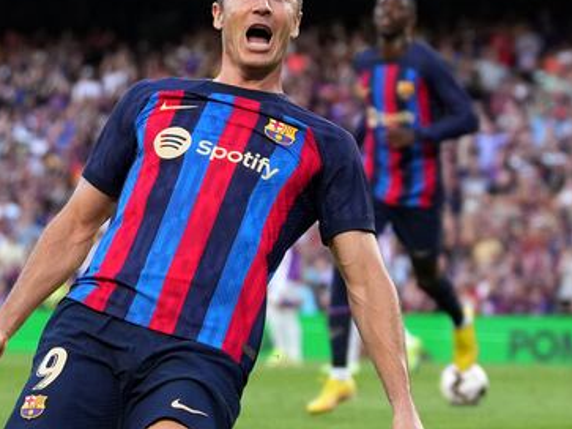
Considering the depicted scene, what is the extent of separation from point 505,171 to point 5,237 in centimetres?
707

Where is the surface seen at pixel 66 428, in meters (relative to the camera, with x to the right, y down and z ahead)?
(-0.64, 0.62, 6.05)

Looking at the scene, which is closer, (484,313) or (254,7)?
(254,7)

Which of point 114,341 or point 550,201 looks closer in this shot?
point 114,341

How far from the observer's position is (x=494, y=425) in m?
12.6

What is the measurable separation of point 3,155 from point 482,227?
25.8ft

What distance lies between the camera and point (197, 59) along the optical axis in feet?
105

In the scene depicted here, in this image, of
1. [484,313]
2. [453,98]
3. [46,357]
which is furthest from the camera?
[484,313]

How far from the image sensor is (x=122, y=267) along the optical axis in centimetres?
632

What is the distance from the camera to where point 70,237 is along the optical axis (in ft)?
20.8

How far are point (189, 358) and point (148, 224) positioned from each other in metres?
0.44

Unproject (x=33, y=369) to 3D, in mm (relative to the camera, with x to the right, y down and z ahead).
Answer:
(-763, 470, 6277)

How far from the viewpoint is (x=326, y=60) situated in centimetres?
3044

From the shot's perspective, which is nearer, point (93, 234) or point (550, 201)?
point (93, 234)

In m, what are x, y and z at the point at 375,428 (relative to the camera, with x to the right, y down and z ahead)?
(0.53, 1.25, 12.20)

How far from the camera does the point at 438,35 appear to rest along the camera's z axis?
3077 centimetres

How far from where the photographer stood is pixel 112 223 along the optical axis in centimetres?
639

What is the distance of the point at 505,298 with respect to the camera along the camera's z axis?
82.8 feet

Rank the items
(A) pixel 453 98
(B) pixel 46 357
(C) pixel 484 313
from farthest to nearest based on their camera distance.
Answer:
(C) pixel 484 313
(A) pixel 453 98
(B) pixel 46 357

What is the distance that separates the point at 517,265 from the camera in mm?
25695

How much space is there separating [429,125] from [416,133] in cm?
27

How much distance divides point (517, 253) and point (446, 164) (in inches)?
87.7

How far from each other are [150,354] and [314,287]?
2047 centimetres
